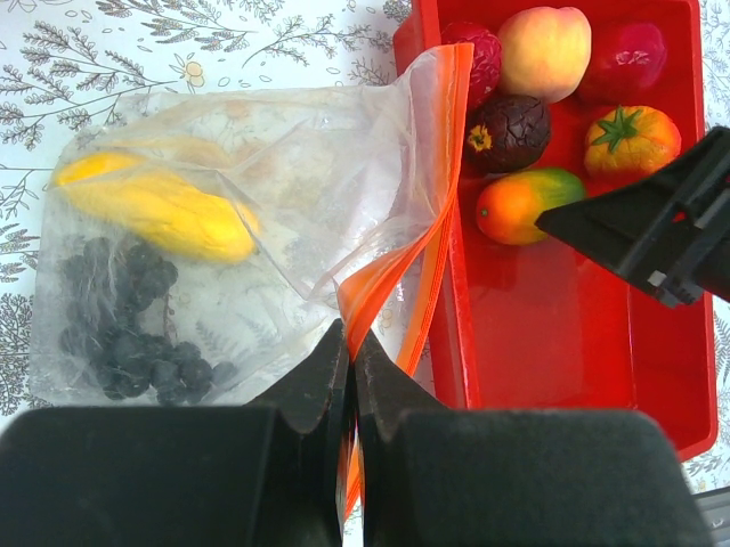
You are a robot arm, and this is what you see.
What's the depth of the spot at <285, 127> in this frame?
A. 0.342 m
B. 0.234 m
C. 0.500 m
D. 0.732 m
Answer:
A. 0.342 m
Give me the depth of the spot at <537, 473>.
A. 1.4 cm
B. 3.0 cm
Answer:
B. 3.0 cm
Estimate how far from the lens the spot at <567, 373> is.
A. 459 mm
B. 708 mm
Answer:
A. 459 mm
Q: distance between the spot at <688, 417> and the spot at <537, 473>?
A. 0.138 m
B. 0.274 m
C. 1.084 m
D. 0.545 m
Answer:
D. 0.545 m
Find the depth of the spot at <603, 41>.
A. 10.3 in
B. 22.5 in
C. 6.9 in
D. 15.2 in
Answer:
D. 15.2 in
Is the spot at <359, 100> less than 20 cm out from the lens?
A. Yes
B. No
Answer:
B. No
